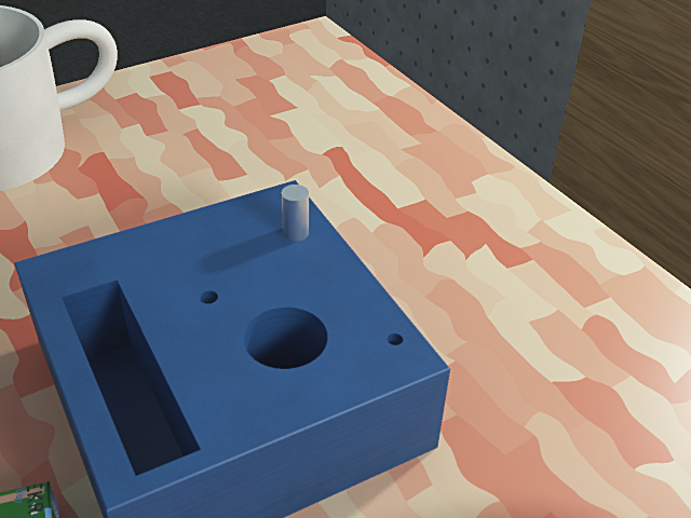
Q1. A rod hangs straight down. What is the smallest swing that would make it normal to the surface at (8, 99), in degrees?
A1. 89°.

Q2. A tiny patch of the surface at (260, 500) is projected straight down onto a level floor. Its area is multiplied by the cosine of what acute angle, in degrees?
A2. 90°.

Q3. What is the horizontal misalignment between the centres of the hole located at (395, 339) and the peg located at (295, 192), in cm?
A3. 7.1 cm.

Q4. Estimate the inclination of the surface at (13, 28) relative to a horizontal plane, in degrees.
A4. 89°.

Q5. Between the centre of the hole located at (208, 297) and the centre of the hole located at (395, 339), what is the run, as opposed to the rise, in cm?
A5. 7.3 cm.

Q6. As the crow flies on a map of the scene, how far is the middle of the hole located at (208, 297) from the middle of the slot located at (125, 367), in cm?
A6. 4.4 cm.

